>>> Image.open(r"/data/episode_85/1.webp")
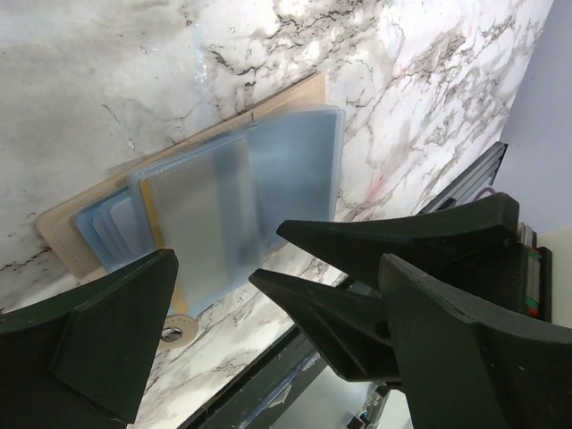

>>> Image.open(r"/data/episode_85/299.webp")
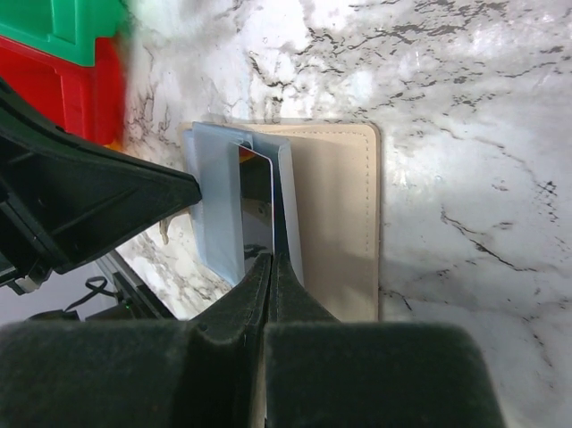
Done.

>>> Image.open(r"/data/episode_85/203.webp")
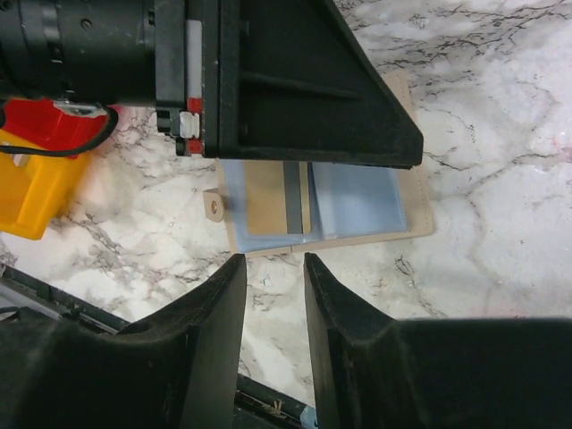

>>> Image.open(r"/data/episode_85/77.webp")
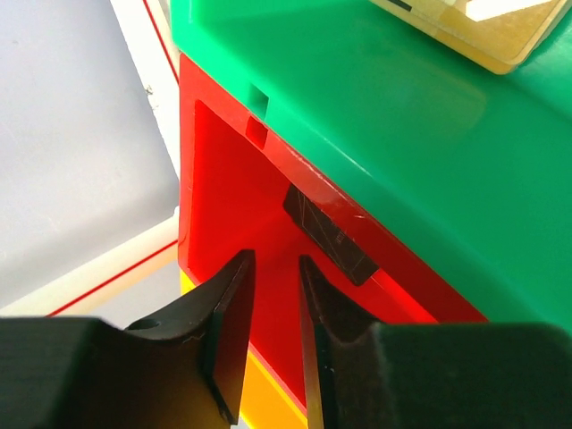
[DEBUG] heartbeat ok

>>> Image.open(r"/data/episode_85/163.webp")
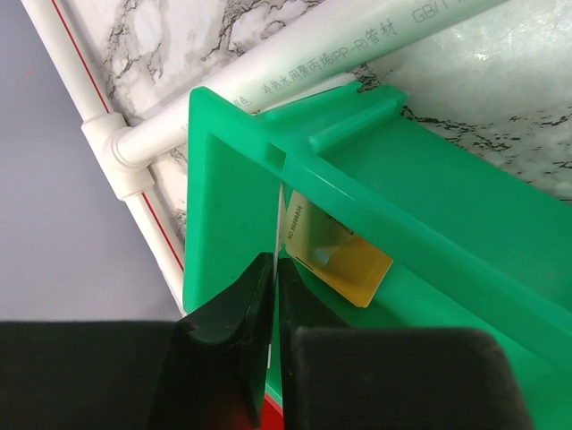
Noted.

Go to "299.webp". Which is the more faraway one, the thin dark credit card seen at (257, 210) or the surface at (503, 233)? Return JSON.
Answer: {"result": "thin dark credit card seen at (257, 210)"}
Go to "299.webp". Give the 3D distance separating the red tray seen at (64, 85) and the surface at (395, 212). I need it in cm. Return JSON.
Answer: {"result_cm": 28.5}
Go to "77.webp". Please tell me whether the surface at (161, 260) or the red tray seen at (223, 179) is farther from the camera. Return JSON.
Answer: {"result": "surface at (161, 260)"}
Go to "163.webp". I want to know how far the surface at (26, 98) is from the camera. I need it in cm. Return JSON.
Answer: {"result_cm": 34.7}
